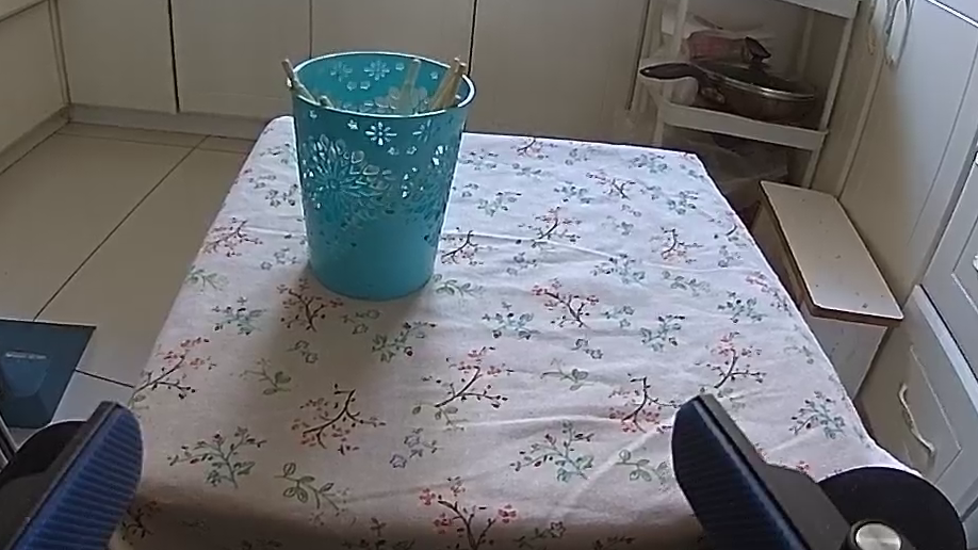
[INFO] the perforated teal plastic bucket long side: 19 centimetres.
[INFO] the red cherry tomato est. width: No red cherry tomato visible.
